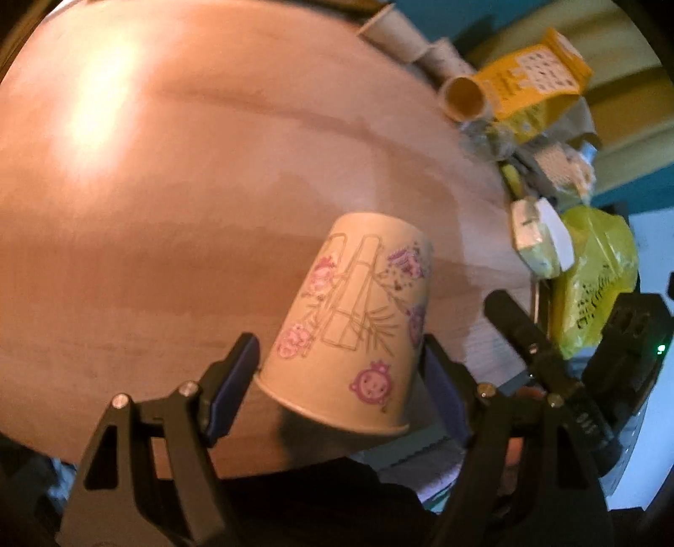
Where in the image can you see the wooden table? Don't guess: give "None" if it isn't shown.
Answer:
<169, 189>
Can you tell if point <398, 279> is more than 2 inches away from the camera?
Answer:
Yes
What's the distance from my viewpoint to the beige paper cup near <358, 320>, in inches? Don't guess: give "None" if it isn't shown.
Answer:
3.4 inches
